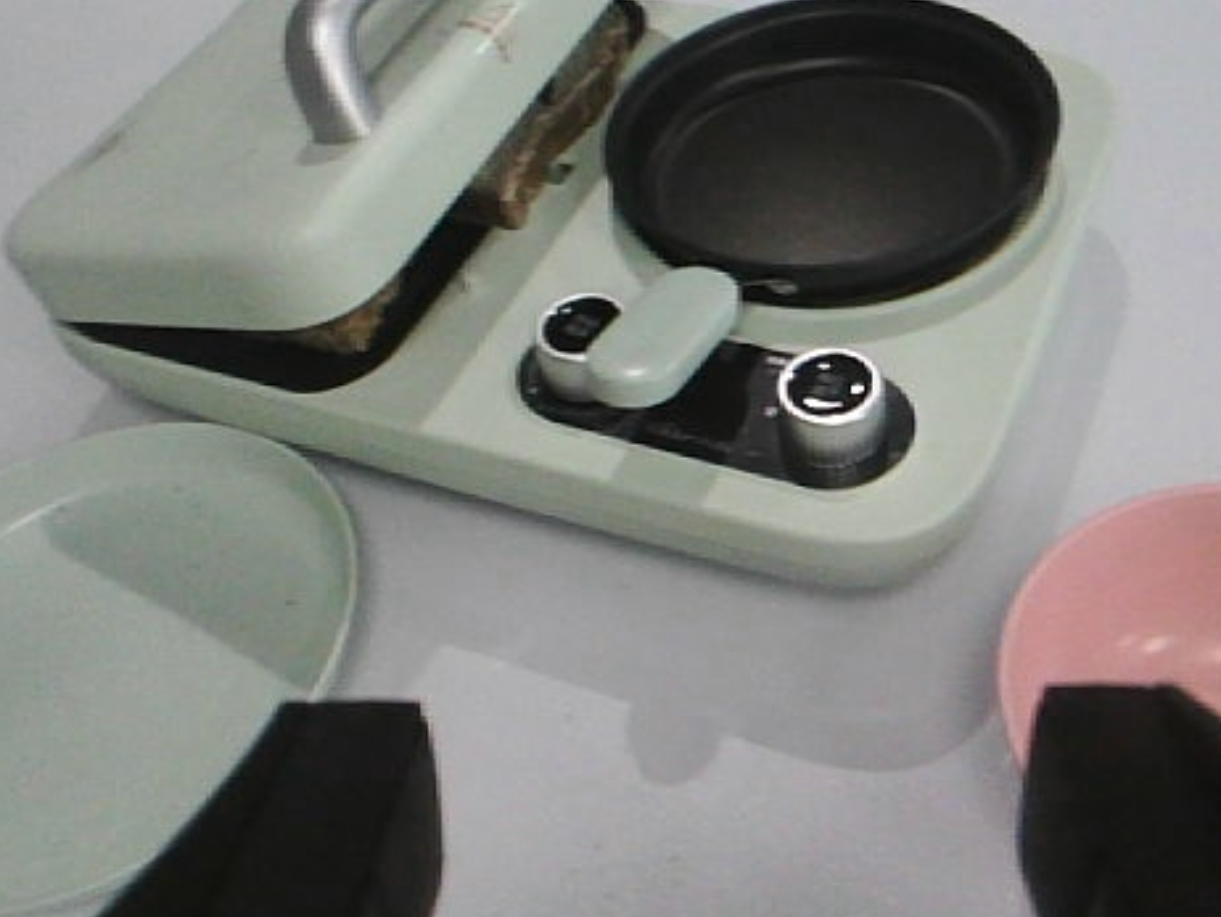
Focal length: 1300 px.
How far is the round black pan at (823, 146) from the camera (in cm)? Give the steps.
Physical size ≈ 15.8 cm
Opposite edges: (606, 150), (1050, 150)
Size in pixels = 1050 - 606 = 444 px
Distance from the camera = focal length × physical size / size in pixels = 1300 × 15.8 / 444 = 46.3 cm
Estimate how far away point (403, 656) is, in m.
0.43
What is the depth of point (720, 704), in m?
0.41
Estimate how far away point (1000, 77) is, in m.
0.49
